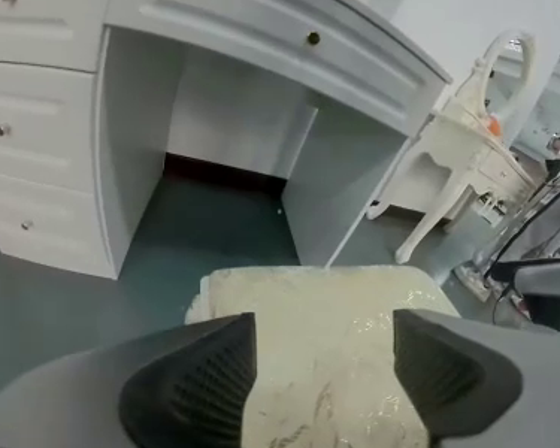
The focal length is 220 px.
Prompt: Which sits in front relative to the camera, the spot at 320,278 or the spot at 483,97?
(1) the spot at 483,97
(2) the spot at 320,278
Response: 2

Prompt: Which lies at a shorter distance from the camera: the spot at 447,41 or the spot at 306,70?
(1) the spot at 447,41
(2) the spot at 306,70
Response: 2

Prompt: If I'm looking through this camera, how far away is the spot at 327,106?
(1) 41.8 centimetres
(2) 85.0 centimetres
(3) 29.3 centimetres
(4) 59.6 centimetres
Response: 2

